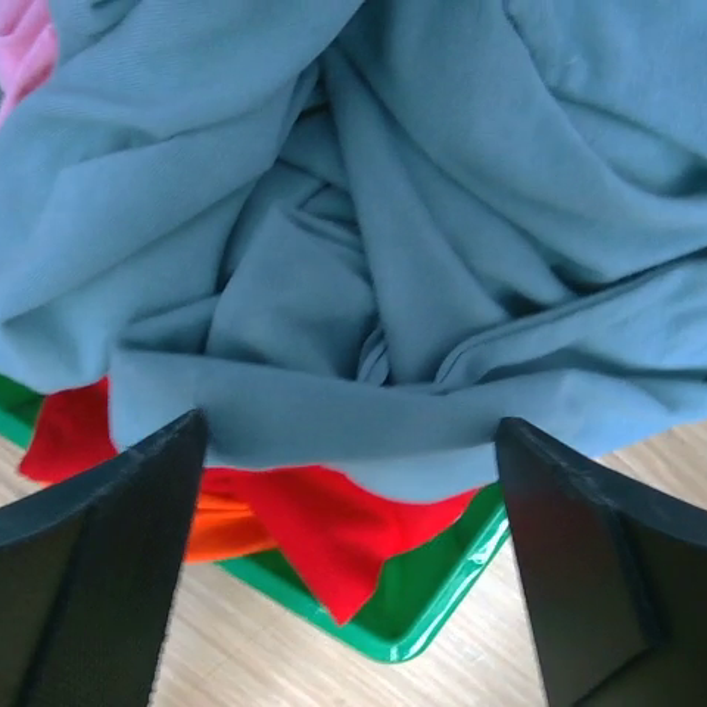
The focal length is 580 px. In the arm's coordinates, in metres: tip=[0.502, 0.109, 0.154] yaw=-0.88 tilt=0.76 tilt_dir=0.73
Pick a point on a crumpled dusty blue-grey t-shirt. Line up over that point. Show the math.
Crumpled dusty blue-grey t-shirt: at (411, 221)
Going straight down, the gripper lands at: (355, 427)
Error right in the picture ≈ 0.014 m
Error up in the picture ≈ 0.052 m
Picture right, in the arm's axes = (cos(yaw), sin(yaw)) = (cos(-0.88), sin(-0.88)) = (0.637, -0.771)
Picture up, in the arm's axes = (-sin(yaw), cos(yaw)) = (0.771, 0.637)
Move = error right × picture right + error up × picture up = 0.014 × (0.637, -0.771) + 0.052 × (0.771, 0.637) = (0.049, 0.022) m
New position = tip + move = (0.502, 0.109) + (0.049, 0.022) = (0.551, 0.131) m
Length of the move = √(0.049² + 0.022²) = 0.054 m
Already lined up (within 0.02 m)? 0.054 ≥ 0.02, so no
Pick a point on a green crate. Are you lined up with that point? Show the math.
Green crate: at (441, 604)
Going straight down, the gripper lands at: (355, 427)
Error right in the picture ≈ 0.032 m
Error up in the picture ≈ -0.095 m
Picture right, in the arm's axes = (cos(yaw), sin(yaw)) = (cos(-0.88), sin(-0.88)) = (0.637, -0.771)
Picture up, in the arm's axes = (-sin(yaw), cos(yaw)) = (0.771, 0.637)
Move = error right × picture right + error up × picture up = 0.032 × (0.637, -0.771) + (-0.095) × (0.771, 0.637) = (-0.053, -0.085) m
New position = tip + move = (0.502, 0.109) + (-0.053, -0.085) = (0.449, 0.024) m
Length of the move = √((-0.053)² + (-0.085)²) = 0.100 m
Lined up (within 0.02 m)? 0.100 ≥ 0.02, so no
